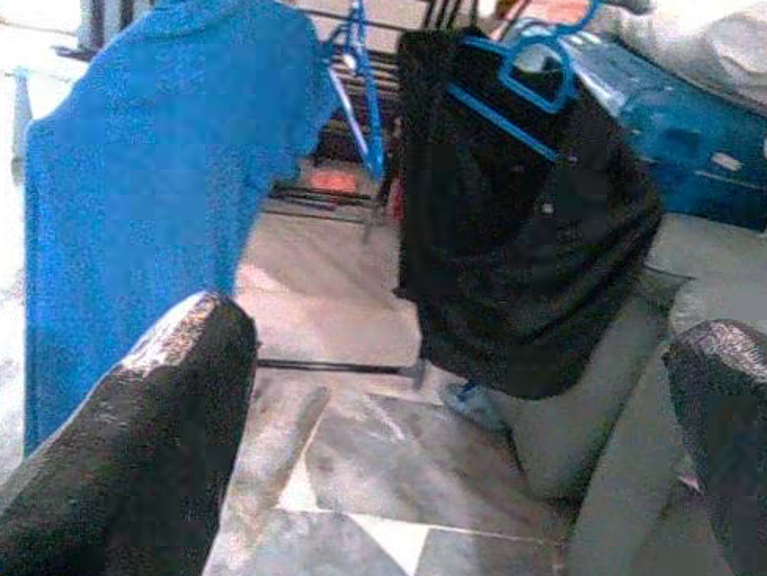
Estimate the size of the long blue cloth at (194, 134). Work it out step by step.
Actual size: about 37.1 cm
Edges: (27, 328), (300, 13)
Size in the image = sqrt((300 - 27)^2 + (328 - 13)^2) = 417 px
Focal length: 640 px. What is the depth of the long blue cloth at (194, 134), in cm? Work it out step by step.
Depth = focal length * actual size / size in the image = 640 * 37.1 / 417 = 56.9 cm
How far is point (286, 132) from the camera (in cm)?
64.8
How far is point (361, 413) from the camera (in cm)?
118.8
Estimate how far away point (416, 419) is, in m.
1.201
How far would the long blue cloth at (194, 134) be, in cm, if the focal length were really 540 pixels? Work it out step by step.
Depth = focal length * actual size / size in the image = 540 * 37.1 / 417 = 48.0 cm
